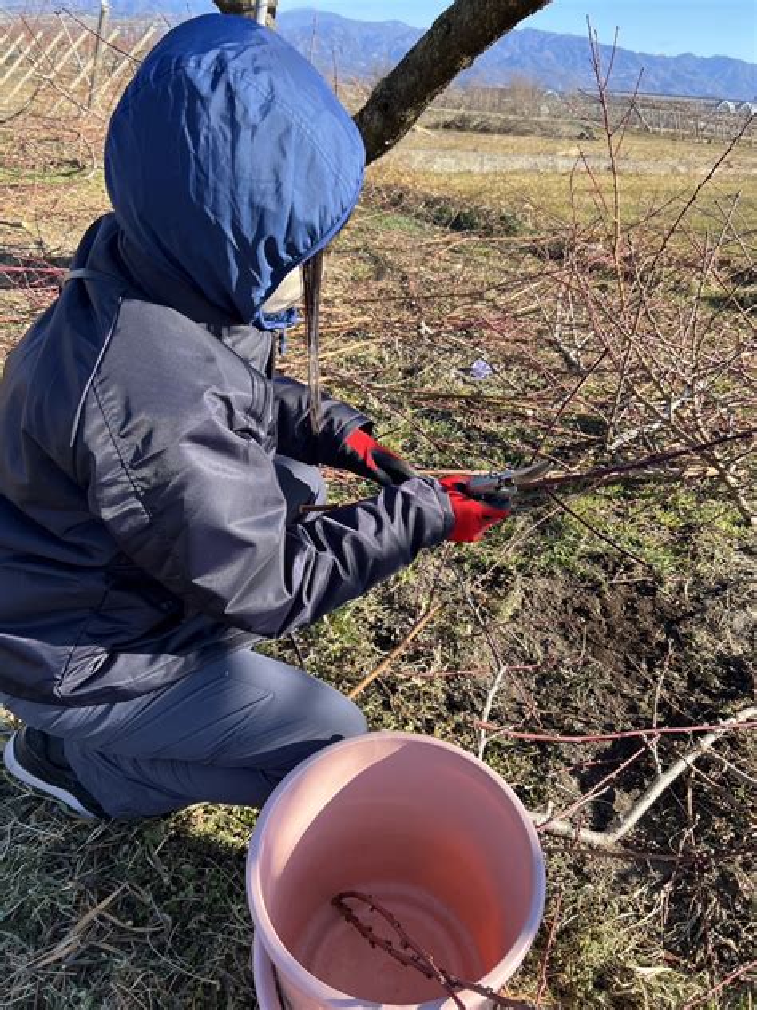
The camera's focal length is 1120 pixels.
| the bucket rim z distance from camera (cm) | 89 |
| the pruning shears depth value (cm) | 128 |
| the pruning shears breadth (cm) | 4 |
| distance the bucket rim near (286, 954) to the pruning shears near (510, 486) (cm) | 59 |
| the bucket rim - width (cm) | 24 |
